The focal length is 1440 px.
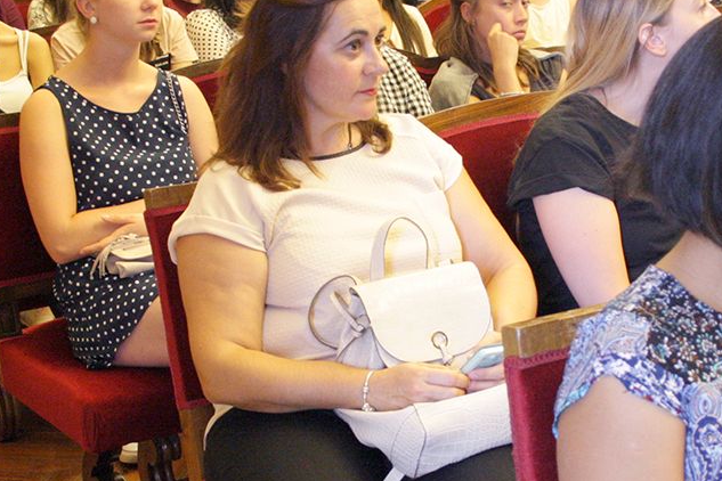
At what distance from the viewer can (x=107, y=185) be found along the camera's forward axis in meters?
3.10

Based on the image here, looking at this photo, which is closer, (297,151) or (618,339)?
(618,339)

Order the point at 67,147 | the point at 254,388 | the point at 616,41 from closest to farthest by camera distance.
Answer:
the point at 254,388 < the point at 616,41 < the point at 67,147

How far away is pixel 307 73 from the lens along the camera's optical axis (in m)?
2.27

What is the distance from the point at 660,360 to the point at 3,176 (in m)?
2.11

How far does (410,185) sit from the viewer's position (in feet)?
7.59

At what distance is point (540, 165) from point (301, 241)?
413 mm

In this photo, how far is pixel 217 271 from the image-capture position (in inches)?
86.0

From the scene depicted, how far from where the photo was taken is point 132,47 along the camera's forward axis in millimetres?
3159

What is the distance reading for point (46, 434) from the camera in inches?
150

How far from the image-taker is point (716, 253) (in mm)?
1469

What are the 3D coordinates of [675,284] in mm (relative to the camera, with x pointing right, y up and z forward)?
(327, -45, 1475)

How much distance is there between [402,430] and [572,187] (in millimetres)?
514

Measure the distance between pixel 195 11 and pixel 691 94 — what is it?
3.04m

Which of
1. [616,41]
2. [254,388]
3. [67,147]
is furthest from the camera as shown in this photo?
[67,147]

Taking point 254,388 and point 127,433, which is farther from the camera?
point 127,433

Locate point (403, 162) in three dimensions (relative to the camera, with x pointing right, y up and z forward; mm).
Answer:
(69, 125, 2323)

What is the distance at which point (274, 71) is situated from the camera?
229cm

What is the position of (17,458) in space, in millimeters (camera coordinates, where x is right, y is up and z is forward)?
(-857, -549, 3659)

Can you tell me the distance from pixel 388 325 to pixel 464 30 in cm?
199

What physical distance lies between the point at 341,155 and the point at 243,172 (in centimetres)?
16

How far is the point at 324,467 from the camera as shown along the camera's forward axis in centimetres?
206

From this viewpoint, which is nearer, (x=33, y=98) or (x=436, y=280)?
(x=436, y=280)
